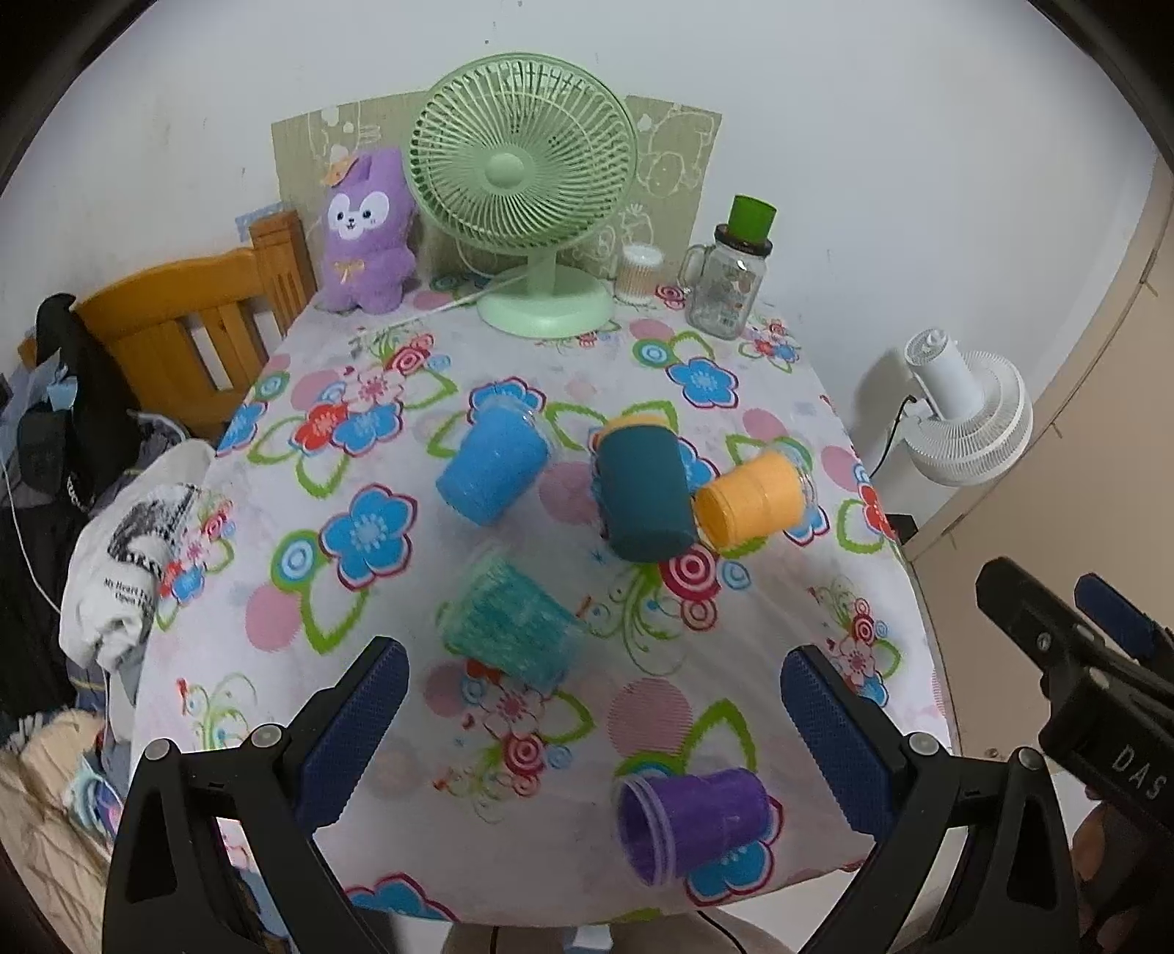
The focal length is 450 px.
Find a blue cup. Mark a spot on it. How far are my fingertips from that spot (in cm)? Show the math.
Where the fingertips would meet: at (590, 628), depth ≈ 13.1 cm
Blue cup: at (493, 464), depth ≈ 31.8 cm
Forward = object depth - fingertip depth = 31.8 - 13.1 = 18.7 cm
Right of the fingertips ≈ -7.0 cm
Down from the fingertips ≈ -6.9 cm
Total distance = √(forward² + right² + down²) = √(18.7² + (-7.0)² + (-6.9)²) = 21.1 cm
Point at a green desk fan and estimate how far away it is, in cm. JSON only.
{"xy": [523, 183], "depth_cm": 30.6}
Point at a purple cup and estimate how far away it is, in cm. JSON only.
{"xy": [690, 825], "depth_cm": 18.4}
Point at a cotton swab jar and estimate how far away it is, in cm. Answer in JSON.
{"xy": [640, 273], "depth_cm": 52.2}
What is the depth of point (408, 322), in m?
0.494
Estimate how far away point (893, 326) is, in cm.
66.1
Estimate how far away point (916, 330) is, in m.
0.660
